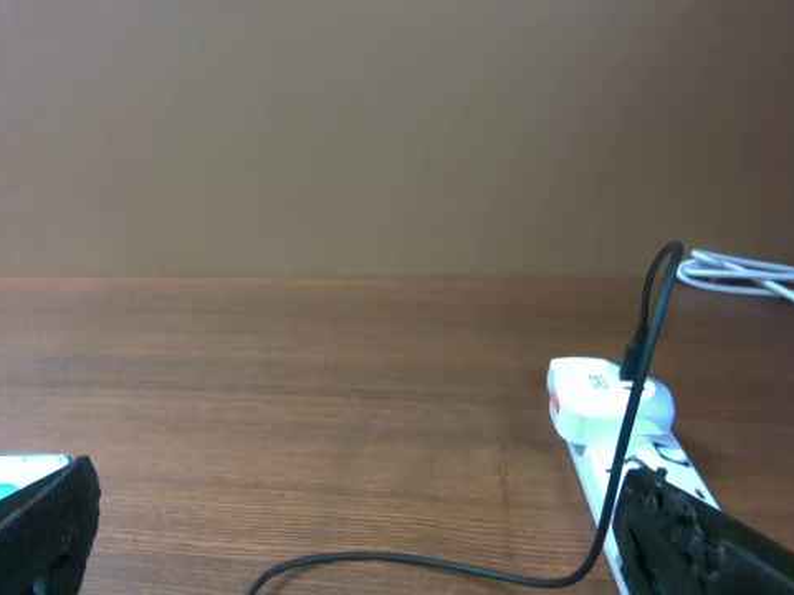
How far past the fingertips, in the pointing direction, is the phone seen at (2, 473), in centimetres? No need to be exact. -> About 20 cm, forward only.
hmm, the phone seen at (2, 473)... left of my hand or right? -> Left, that's it.
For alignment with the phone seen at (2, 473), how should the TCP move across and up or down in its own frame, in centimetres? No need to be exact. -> Move 24 cm left and 18 cm down.
